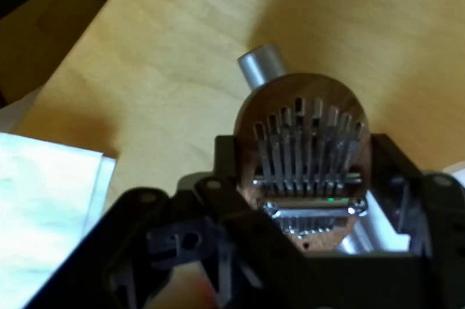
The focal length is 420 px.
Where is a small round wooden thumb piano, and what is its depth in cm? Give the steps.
Position in the image: (311, 120)
Edges: (234, 148), (369, 148)
Size in the image = 369 − 234 = 135 px
Actual size ≈ 5.0 cm
Distance = focal length × actual size / size in the image = 420 × 5.0 / 135 = 15.6 cm
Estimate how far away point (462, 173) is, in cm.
21.3
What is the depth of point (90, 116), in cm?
21.2
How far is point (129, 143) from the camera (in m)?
0.21
